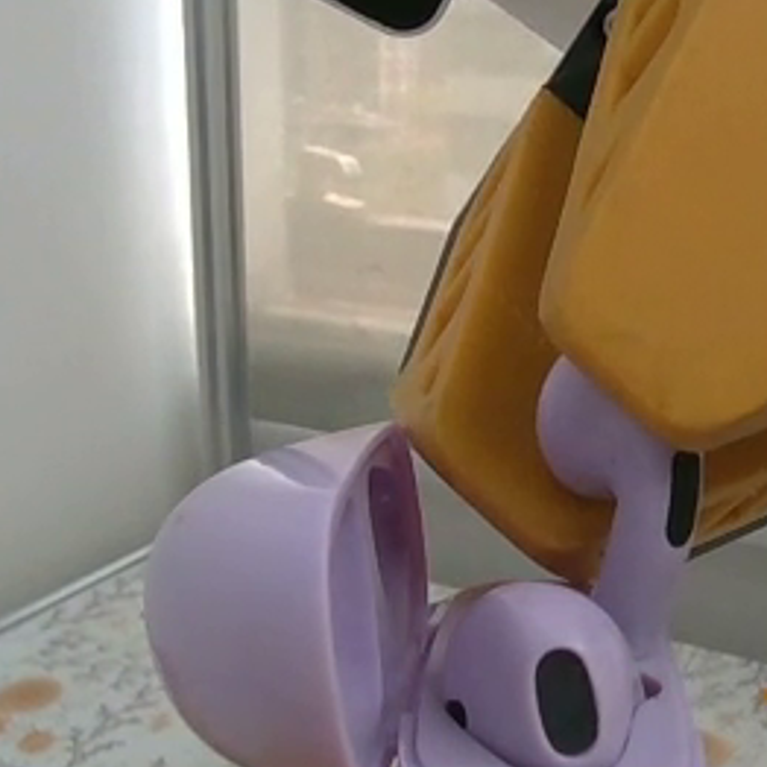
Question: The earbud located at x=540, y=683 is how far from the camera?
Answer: 7.1 centimetres

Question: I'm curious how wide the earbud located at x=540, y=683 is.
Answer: 1.4 centimetres

